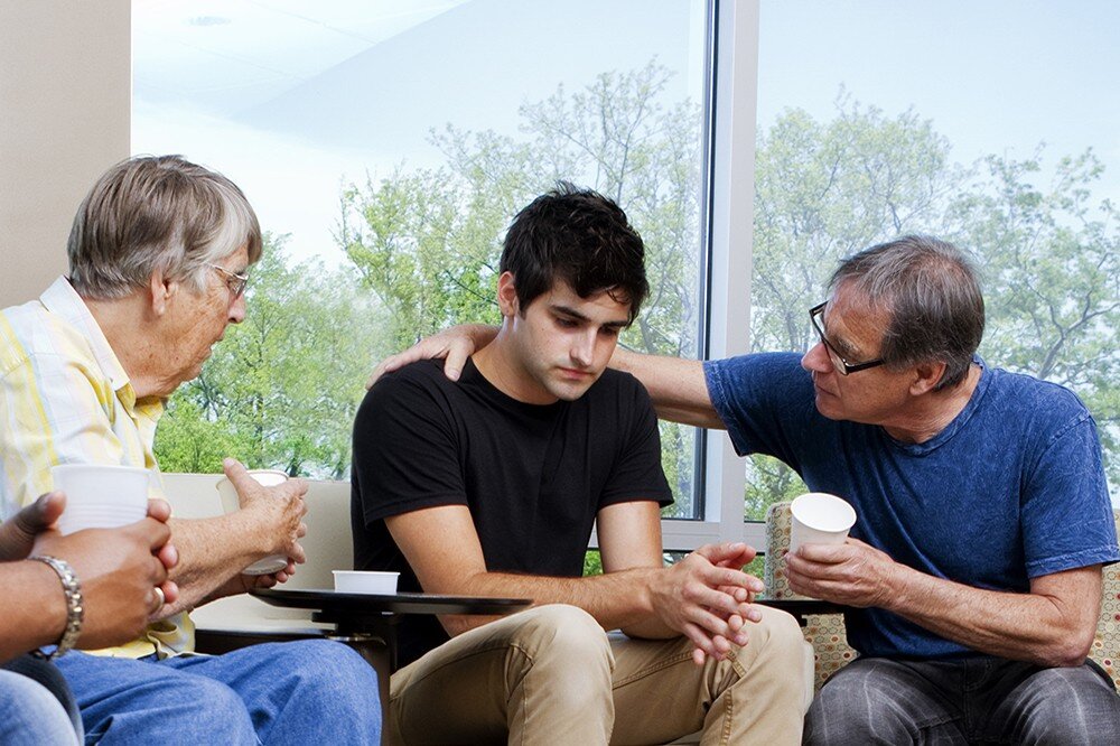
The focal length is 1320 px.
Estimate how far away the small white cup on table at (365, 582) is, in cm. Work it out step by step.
Endpoints: (333, 581), (398, 584)
Actual span ~ 10.2 cm
Span in the image = sqrt((398 - 333)**2 + (584 - 581)**2) = 65 px
Distance = focal length * actual span / span in the image = 1320 * 10.2 / 65 = 207.1 cm
